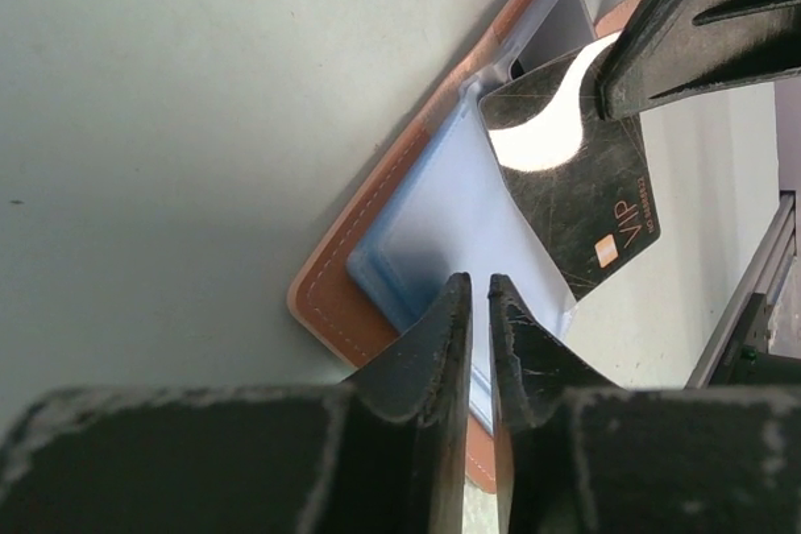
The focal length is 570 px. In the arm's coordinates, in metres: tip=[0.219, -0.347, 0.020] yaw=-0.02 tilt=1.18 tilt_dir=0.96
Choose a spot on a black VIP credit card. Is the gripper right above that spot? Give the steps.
Black VIP credit card: pixel (569, 154)
Where the gripper would land: (435, 282)
Error right in the image ~ 0.043 m
Error up in the image ~ 0.039 m
Image right, in the arm's axes = (cos(yaw), sin(yaw)) = (cos(-0.02), sin(-0.02)) = (1.000, -0.020)
Image up, in the arm's axes = (-sin(yaw), cos(yaw)) = (0.020, 1.000)
Move = error right * image right + error up * image up = 0.043 * (1.000, -0.020) + 0.039 * (0.020, 1.000) = (0.044, 0.038) m
Target = tip + move = (0.219, -0.347) + (0.044, 0.038) = (0.263, -0.309) m
Length of the move = sqrt(0.044**2 + 0.038**2) = 0.058 m
Lined up (within 0.02 m)? 0.058 >= 0.02, so no
